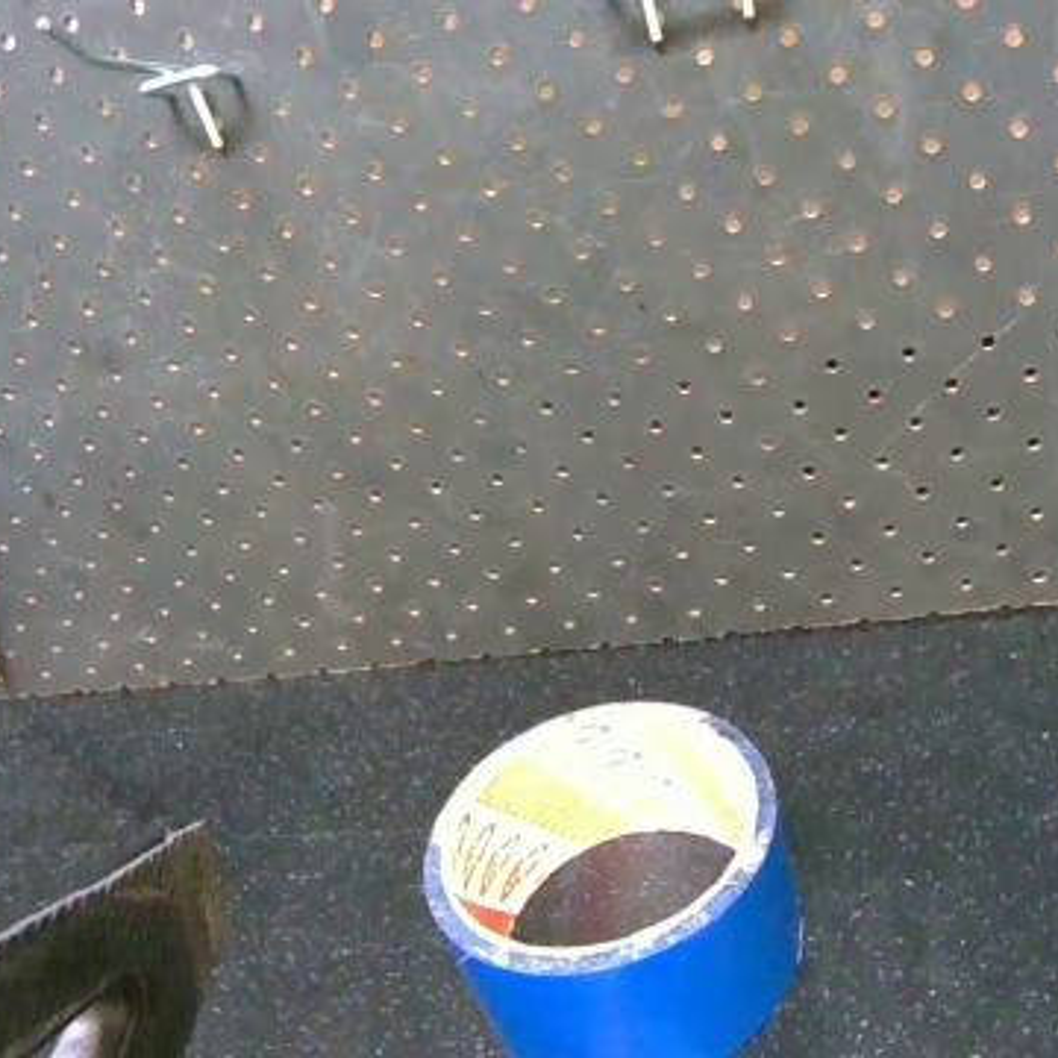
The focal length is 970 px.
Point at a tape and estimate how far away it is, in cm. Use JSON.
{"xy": [618, 965], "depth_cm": 21.3}
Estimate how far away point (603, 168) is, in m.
0.311
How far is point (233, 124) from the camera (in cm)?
32.5
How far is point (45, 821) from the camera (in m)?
0.375
